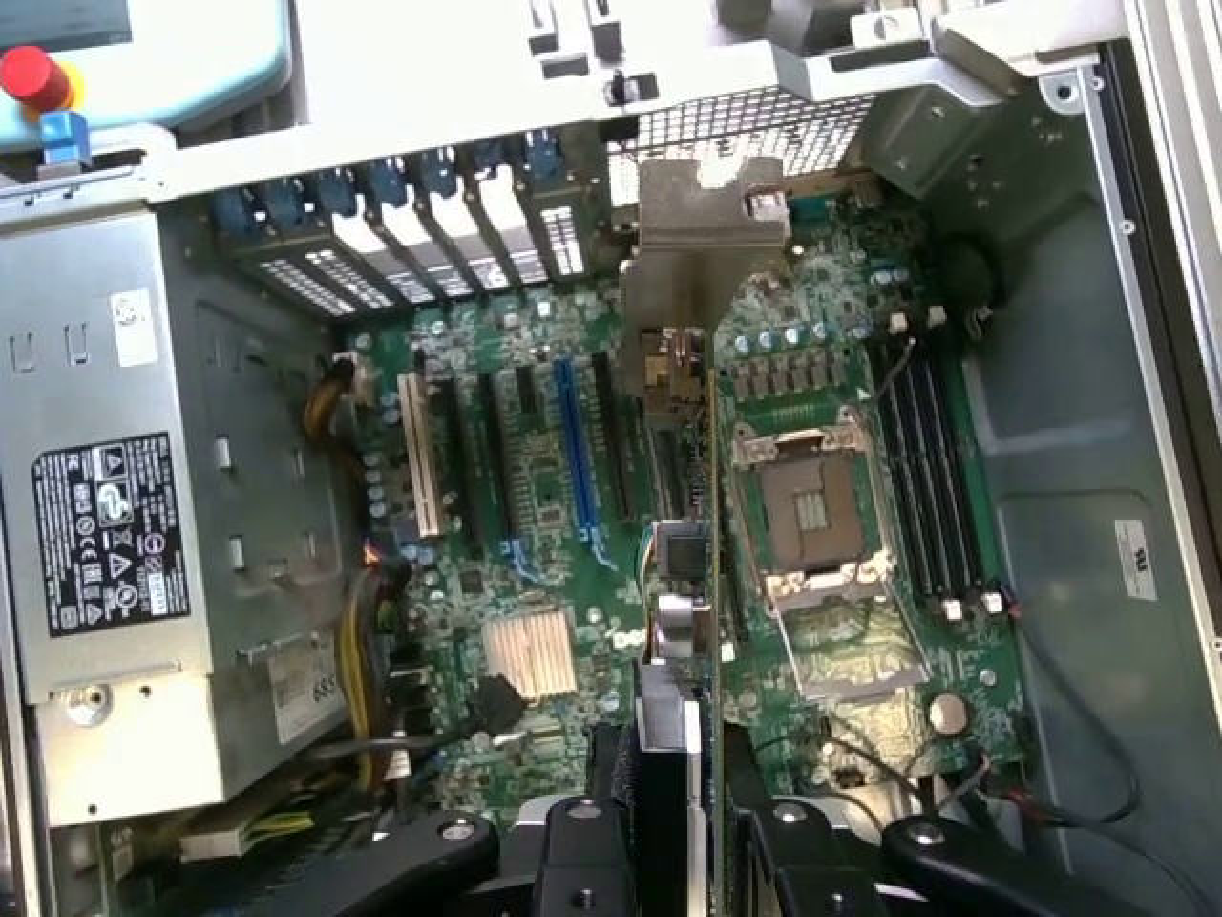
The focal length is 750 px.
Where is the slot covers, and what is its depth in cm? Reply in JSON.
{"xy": [440, 220], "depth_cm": 31.3}
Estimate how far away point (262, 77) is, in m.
0.411
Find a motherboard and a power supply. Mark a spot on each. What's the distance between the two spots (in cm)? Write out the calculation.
Motherboard: at (554, 574), depth ~ 39.8 cm
Power supply: at (115, 554), depth ~ 25.7 cm
Offset in the image plane ~ 14.4 cm
Depth offset = 39.8 - 25.7 = 14.1 cm
Straight-line distance = sqrt(offset in the image plane**2 + depth offset**2) = sqrt(14.4**2 + 14.1**2) = 20.2 cm
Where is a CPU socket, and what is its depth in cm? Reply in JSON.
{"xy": [812, 507], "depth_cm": 39.3}
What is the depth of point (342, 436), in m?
0.397
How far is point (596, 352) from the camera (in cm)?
39.8
